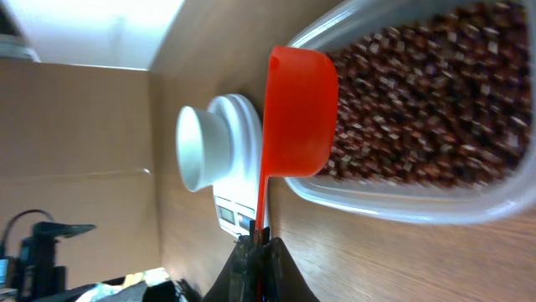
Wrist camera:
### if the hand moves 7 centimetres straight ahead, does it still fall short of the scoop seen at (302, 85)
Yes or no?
No

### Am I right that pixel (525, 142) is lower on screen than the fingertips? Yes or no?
No.

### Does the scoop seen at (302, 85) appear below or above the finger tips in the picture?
The scoop seen at (302, 85) appears above the finger tips in the picture.

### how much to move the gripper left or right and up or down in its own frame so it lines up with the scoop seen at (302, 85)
The alignment correction needed for the scoop seen at (302, 85) in the end effector's frame is 1.4 centimetres right and 5.2 centimetres up.

